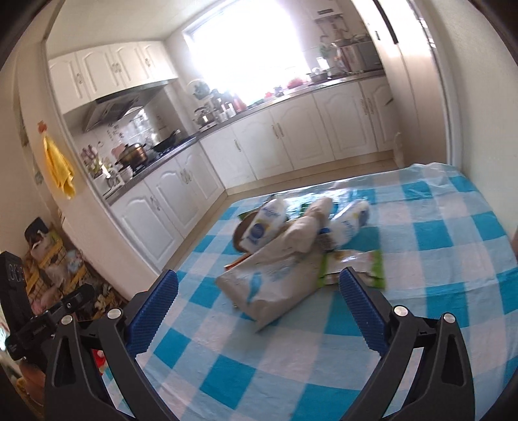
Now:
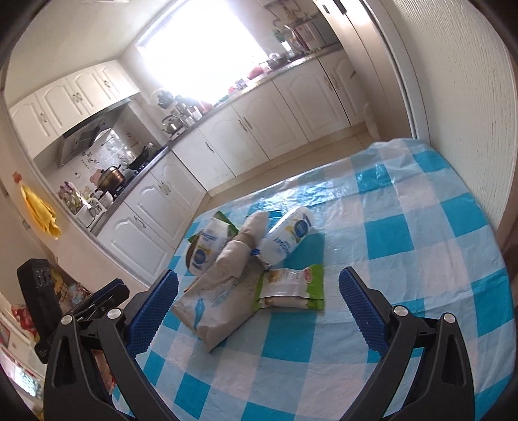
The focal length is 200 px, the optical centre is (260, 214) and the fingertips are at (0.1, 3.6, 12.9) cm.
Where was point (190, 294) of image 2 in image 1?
[244, 267]
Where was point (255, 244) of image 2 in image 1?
[324, 224]
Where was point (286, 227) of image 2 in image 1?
[352, 214]
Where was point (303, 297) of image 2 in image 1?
[369, 275]
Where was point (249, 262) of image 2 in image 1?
[316, 240]
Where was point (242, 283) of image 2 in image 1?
[304, 260]
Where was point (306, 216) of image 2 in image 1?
[367, 209]
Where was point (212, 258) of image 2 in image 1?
[271, 234]
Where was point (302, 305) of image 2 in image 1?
[368, 282]
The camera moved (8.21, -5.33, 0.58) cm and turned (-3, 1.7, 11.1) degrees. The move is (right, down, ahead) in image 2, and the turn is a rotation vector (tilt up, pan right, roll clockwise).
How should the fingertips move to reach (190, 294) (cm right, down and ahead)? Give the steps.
Same point in image 1: (244, 267)
Lens distortion: too large to triangulate
Depth by eye ~ 25.3 cm
Right of the camera ~ -9.9 cm
Down from the camera ~ 11.3 cm
From the fingertips = (right, down, depth) - fingertips = (-9.9, 11.3, 25.3) - (0.1, 3.6, 12.9) = (-10.0, 7.7, 12.4) cm
Would the fingertips close on that exact spot? no
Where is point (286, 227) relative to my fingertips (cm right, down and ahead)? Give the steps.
Same point in image 1: (352, 214)
Lens distortion: too large to triangulate
Depth by eye ~ 24.8 cm
Right of the camera = (x - centre x) * depth / focal length = (286 - 260) * 24.8 / 200 = 3.2 cm
Down from the camera = (y - centre y) * depth / focal length = (227 - 214) * 24.8 / 200 = 1.6 cm
From the fingertips = (right, down, depth) - fingertips = (3.2, 1.6, 24.8) - (0.1, 3.6, 12.9) = (3.1, -2.0, 11.9) cm
Would the fingertips close on that exact spot? no
